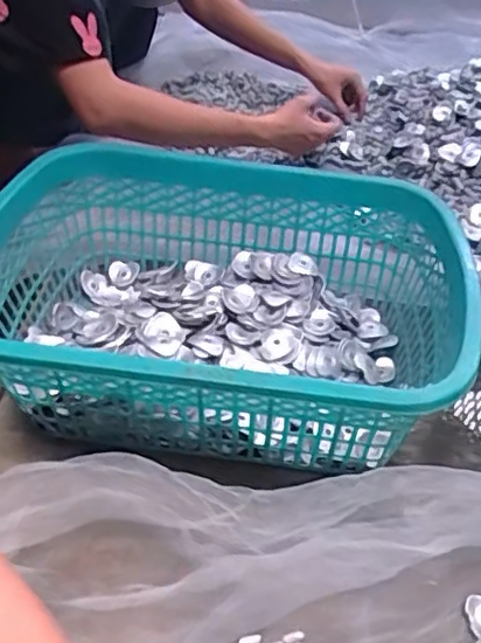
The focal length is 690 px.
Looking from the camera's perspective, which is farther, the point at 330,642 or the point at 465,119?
the point at 465,119

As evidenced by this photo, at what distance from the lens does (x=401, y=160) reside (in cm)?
105.4

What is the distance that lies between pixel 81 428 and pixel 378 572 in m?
0.301

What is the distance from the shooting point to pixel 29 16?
890mm

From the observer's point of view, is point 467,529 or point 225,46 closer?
point 467,529

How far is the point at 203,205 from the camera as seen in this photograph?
796 millimetres

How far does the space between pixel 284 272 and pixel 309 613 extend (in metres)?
0.381

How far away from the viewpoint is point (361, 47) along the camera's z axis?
4.704 ft

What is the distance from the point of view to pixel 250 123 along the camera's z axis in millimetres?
980

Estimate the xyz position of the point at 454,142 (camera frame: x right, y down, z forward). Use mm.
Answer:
(311, -259, 1010)

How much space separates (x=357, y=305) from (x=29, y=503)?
43.9cm

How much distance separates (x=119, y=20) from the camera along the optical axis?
1.275 meters

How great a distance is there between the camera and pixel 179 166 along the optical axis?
784 millimetres

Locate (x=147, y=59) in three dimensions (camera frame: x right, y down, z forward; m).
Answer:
(-0.166, -0.471, 1.300)

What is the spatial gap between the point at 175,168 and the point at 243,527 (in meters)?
0.415

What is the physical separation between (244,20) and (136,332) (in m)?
0.753

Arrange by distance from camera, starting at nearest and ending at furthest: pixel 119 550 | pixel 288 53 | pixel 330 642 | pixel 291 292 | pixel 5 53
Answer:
pixel 330 642
pixel 119 550
pixel 291 292
pixel 5 53
pixel 288 53

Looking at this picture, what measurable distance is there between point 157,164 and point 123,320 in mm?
192

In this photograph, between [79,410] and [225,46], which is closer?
[79,410]

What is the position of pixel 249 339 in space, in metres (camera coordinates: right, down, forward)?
(0.009, 0.019, 0.706)

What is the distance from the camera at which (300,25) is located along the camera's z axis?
4.593 feet

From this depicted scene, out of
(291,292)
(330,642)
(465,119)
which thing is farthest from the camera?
(465,119)

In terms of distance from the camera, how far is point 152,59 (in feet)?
4.273
